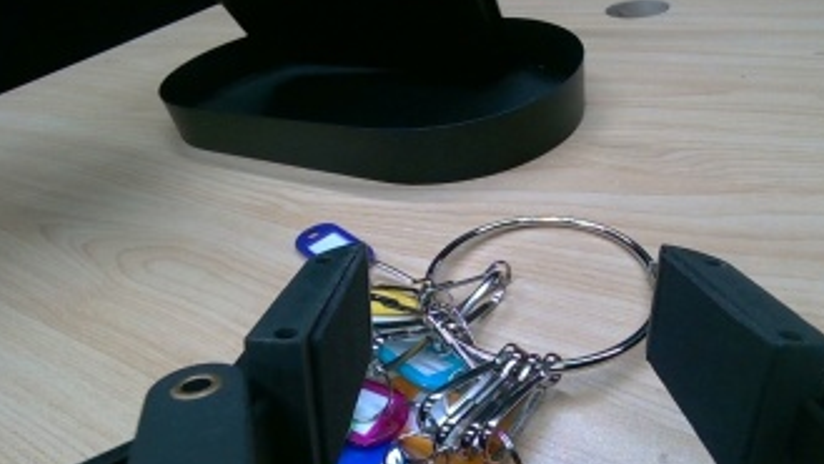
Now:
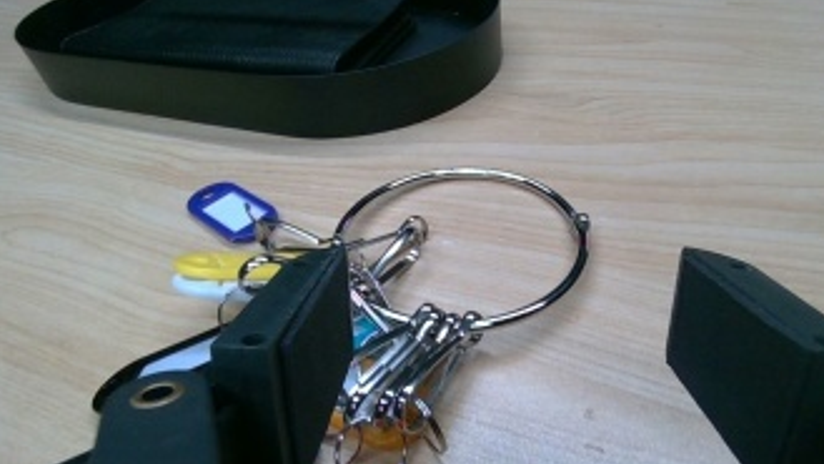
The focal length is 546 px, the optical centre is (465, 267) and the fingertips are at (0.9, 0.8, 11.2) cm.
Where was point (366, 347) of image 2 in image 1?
[454, 382]
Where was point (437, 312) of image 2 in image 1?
[519, 352]
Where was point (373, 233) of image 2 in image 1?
[461, 275]
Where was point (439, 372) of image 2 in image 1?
[520, 409]
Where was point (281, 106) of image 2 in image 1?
[379, 154]
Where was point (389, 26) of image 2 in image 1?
[479, 80]
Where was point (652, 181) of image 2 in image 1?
[732, 233]
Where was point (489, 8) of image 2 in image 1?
[574, 65]
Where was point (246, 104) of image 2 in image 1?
[349, 152]
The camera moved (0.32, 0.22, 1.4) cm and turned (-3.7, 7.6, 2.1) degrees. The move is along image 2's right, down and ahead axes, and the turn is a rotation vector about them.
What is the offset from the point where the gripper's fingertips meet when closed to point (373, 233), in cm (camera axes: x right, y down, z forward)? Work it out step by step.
Same point in image 1: (461, 275)
Lens distortion: small
Corrected for the turn = (461, 275) rotated by (3.7, -7.6, -2.1) degrees = (388, 241)
Parallax in x = 388 - 373 = 15 px
Pixels from centre = 388 - 465 = -77 px
Depth = (focal length × move right - pixels from centre × move ahead) / parallax = (546 × 0.32 - (-77) × 1.4) / 15 = (174.72 - (-107.8)) / 15 = 282.52 / 15 = 18.8 cm
Right of the camera = (x - centre x) × depth / focal length = (373 - 465) × 18.8 / 546 = -3.2 cm
Down from the camera = (y - centre y) × depth / focal length = (233 - 267) × 18.8 / 546 = -1.2 cm
From the fingertips = (right, down, depth) - fingertips = (-3.2, -1.2, 18.8) - (0.9, 0.8, 11.2) = (-4.1, -2.0, 7.6) cm
Is that point where the fingertips would close? no
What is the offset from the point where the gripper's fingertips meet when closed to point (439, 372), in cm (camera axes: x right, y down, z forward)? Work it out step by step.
Same point in image 1: (520, 409)
Lens distortion: small
Corrected for the turn = (520, 409) rotated by (3.7, -7.6, -2.1) degrees = (452, 371)
Parallax in x = 452 - 439 = 13 px
Pixels from centre = 452 - 465 = -13 px
Depth = (focal length × move right - pixels from centre × move ahead) / parallax = (546 × 0.32 - (-13) × 1.4) / 13 = (174.72 - (-18.2)) / 13 = 192.92 / 13 = 14.8 cm
Right of the camera = (x - centre x) × depth / focal length = (439 - 465) × 14.8 / 546 = -0.7 cm
Down from the camera = (y - centre y) × depth / focal length = (372 - 267) × 14.8 / 546 = 2.8 cm
From the fingertips = (right, down, depth) - fingertips = (-0.7, 2.8, 14.8) - (0.9, 0.8, 11.2) = (-1.6, 2.0, 3.6) cm
Is that point where the fingertips would close? no
